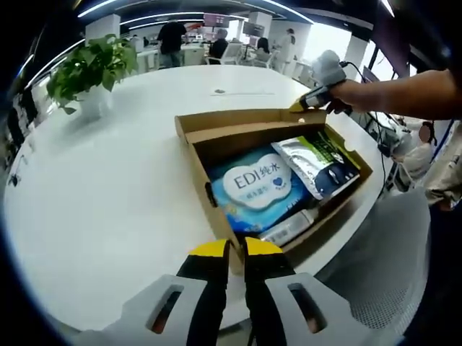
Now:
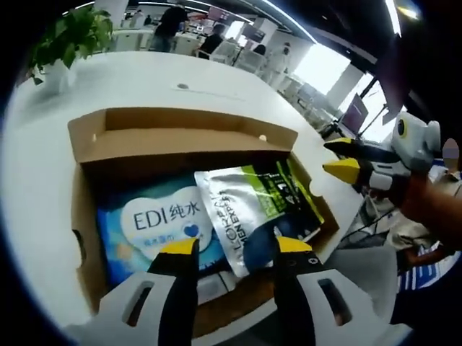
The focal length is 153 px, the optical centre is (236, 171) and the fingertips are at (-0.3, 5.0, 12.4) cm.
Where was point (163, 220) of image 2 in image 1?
[257, 178]
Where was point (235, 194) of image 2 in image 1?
[300, 153]
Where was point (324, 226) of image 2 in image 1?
[362, 171]
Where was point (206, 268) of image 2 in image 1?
[289, 210]
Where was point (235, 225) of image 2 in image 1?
[306, 171]
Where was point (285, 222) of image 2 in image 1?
[335, 167]
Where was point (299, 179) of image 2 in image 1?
[336, 142]
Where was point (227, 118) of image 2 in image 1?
[270, 112]
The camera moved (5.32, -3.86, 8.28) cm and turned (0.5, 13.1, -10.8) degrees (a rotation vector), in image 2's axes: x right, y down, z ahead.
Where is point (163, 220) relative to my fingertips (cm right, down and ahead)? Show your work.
Match in image 1: (257, 178)
Lens distortion: too large to triangulate
Estimated depth ~ 14.0 cm
Right of the camera ~ -7.6 cm
Down from the camera ~ 5.0 cm
From the fingertips = (right, down, depth) - fingertips = (-7.6, 5.0, 14.0) - (-0.3, 5.0, 12.4) = (-7.3, 0.0, 1.6) cm
If I closed now, would that point be between the fingertips? no
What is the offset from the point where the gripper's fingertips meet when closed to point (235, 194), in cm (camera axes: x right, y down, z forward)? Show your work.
Match in image 1: (300, 153)
Lens distortion: small
With the camera's turn undone = (300, 153) rotated by (-0.5, -13.1, 10.8) degrees = (264, 164)
Parallax in y = 164 - 194 = -30 px
Pixels from centre = 164 - 171 = -7 px
Depth = (focal length * move down - pixels from centre * move ahead) / parallax = (153 * (-3.86) - (-7) * 8.28) / (-30) = (-590.58 - (-57.96)) / (-30) = -532.62 / (-30) = 17.8 cm
Right of the camera = (x - centre x) * depth / focal length = (235 - 236) * 17.8 / 153 = -0.1 cm
Down from the camera = (y - centre y) * depth / focal length = (194 - 171) * 17.8 / 153 = 2.7 cm
From the fingertips = (right, down, depth) - fingertips = (-0.1, 2.7, 17.8) - (-0.3, 5.0, 12.4) = (0.2, -2.3, 5.4) cm
If I closed now, would that point be between the fingertips? no
